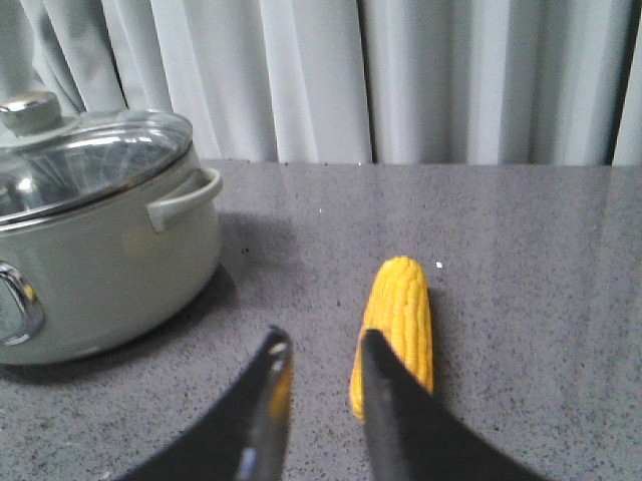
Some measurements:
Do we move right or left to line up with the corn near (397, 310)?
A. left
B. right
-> B
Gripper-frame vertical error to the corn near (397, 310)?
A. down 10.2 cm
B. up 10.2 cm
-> A
